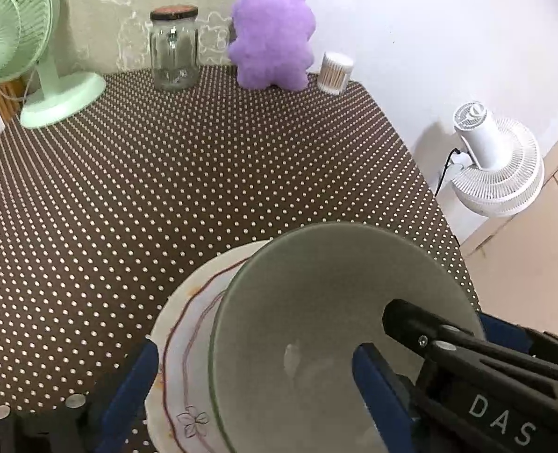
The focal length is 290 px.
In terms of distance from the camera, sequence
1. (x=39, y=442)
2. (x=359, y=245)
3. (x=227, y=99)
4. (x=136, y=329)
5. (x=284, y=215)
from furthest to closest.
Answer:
(x=227, y=99) → (x=284, y=215) → (x=136, y=329) → (x=359, y=245) → (x=39, y=442)

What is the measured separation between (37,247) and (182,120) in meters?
0.24

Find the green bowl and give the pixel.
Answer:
(298, 360)

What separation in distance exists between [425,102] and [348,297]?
2.279ft

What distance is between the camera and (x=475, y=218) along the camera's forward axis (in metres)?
1.10

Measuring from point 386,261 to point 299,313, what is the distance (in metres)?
0.05

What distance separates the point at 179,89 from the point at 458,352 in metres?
0.47

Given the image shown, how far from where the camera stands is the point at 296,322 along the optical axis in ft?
0.41

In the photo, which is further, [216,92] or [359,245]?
[216,92]

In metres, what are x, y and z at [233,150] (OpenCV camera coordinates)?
(-0.053, -0.093, 0.335)

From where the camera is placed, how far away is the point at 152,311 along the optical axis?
20.7 centimetres

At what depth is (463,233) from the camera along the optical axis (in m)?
1.20

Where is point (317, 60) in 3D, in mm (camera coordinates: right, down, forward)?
(85, -344, 519)

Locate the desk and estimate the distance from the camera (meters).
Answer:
[158, 182], 0.286 meters

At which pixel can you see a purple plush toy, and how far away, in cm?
(272, 33), 37.2 cm

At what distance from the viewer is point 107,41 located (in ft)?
1.27

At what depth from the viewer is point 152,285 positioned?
219 mm

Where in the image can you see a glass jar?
[174, 49]

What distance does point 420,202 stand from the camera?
1.155ft

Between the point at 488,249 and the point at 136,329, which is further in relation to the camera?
the point at 488,249

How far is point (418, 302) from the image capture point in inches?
5.00
